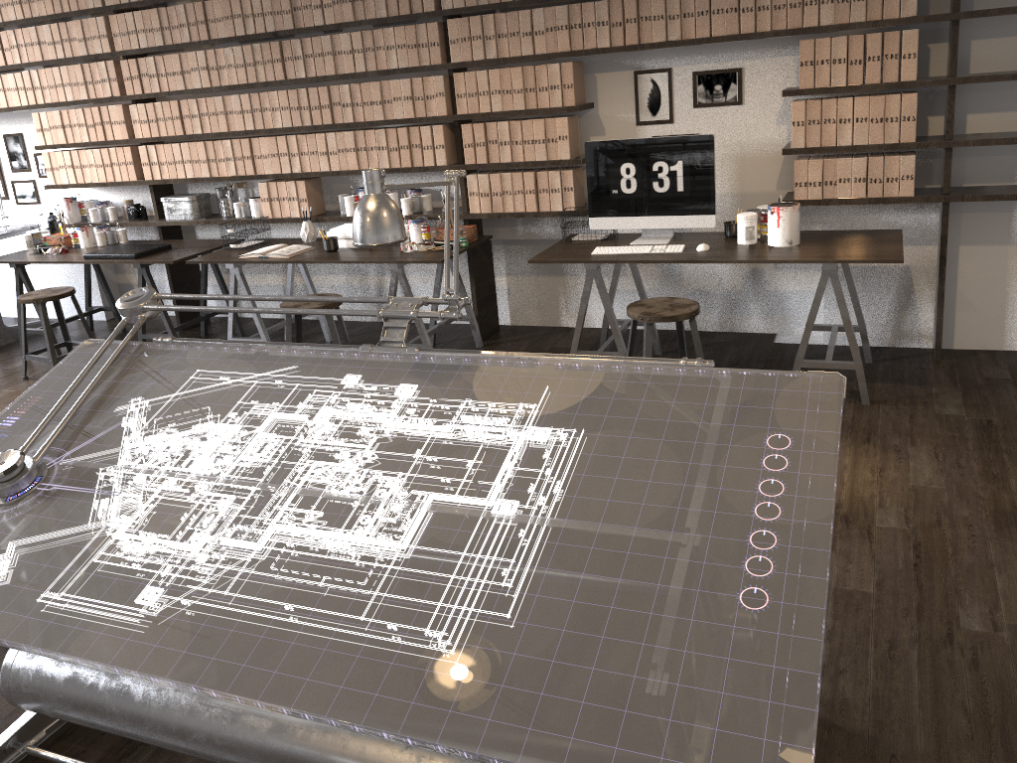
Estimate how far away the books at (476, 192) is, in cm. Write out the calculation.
Edge pixels: (476, 173), (480, 213)
True span ~ 22.9 cm
Span in pixels = sqrt((480 - 476)**2 + (213 - 173)**2) = 40 px
Focal length ~ 880 px
Distance from the camera = focal length * true span / span in pixels = 880 * 22.9 / 40 = 503.8 cm
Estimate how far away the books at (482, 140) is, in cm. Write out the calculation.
Edge pixels: (484, 122), (488, 162)
True span ~ 22.4 cm
Span in pixels = sqrt((488 - 484)**2 + (162 - 122)**2) = 40 px
Distance from the camera = focal length * true span / span in pixels = 880 * 22.4 / 40 = 492.8 cm
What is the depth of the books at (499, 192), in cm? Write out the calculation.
Edge pixels: (499, 172), (502, 212)
True span ~ 22.6 cm
Span in pixels = sqrt((502 - 499)**2 + (212 - 172)**2) = 40 px
Distance from the camera = focal length * true span / span in pixels = 880 * 22.6 / 40 = 497.2 cm
